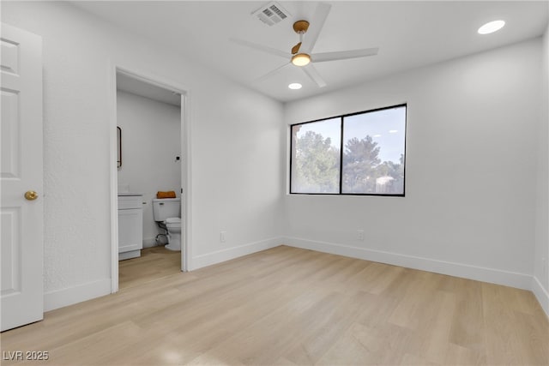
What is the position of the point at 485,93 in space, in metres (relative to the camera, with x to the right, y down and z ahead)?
(2.21, -0.94, 2.66)

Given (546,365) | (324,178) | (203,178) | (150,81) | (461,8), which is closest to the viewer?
(546,365)

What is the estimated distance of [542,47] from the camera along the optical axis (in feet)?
7.74

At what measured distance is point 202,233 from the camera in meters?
3.08

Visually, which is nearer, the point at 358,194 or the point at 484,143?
the point at 484,143

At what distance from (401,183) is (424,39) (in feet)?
5.31

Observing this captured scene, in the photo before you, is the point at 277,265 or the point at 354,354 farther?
the point at 277,265

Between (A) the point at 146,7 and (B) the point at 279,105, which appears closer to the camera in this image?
(A) the point at 146,7

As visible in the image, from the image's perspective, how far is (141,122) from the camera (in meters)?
4.19

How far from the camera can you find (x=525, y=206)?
97.0 inches

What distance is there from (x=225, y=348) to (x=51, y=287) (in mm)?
1518

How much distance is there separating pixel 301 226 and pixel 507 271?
2491mm

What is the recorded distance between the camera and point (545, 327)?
5.81 feet

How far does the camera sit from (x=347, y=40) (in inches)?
98.3

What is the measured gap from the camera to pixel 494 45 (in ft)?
8.32

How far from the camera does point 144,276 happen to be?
9.07 ft

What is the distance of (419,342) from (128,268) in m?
3.03

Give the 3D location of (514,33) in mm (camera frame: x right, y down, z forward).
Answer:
(2209, -1383, 2334)

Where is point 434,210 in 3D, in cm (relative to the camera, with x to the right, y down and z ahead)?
(186, 32, 295)

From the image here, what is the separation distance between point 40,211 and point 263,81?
2.77 m

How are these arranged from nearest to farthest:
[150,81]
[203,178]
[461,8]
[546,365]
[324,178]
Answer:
[546,365]
[461,8]
[150,81]
[203,178]
[324,178]

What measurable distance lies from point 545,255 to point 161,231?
4.78 meters

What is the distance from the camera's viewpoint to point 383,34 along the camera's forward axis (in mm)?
2402
